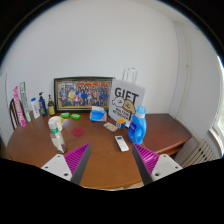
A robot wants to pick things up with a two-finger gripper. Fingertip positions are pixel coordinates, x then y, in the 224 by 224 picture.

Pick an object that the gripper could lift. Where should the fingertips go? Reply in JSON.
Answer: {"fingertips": [[115, 145], [125, 140]]}

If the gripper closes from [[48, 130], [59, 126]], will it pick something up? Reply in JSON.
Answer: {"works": true}

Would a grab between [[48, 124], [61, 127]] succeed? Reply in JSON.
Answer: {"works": true}

